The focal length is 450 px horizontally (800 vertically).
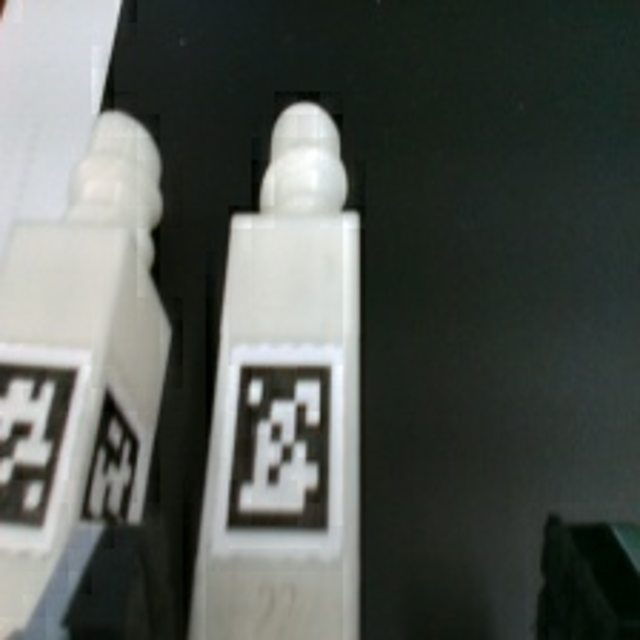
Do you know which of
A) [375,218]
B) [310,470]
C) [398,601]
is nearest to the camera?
[310,470]

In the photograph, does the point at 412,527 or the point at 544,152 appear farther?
the point at 544,152

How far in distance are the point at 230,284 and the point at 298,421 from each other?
0.025 m

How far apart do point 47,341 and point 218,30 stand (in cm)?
9.7

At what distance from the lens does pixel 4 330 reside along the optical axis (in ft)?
0.332

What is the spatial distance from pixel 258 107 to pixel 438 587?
105 millimetres

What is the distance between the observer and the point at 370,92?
158 millimetres

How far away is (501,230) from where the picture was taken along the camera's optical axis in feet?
0.456

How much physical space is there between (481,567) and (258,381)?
0.200ft

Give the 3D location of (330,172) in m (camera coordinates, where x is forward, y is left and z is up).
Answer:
(0.122, -0.001, 0.022)

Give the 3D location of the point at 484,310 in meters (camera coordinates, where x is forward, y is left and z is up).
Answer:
(0.131, -0.046, 0.001)

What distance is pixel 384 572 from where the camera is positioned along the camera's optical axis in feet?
0.367

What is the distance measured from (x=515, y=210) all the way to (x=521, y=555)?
2.38 inches

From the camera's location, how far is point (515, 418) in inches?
4.77

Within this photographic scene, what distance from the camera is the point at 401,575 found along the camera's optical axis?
111 millimetres

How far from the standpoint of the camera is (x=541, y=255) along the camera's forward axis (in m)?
0.135

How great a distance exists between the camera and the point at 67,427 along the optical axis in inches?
3.69

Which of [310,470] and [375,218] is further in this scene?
[375,218]

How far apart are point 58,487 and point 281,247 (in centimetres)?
5.3

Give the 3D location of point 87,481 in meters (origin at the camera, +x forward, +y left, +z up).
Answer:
(0.094, 0.049, -0.020)

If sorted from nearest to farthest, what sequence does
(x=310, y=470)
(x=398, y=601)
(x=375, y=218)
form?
(x=310, y=470)
(x=398, y=601)
(x=375, y=218)

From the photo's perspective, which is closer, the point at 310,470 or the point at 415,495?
the point at 310,470

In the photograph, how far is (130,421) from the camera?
11.1 centimetres
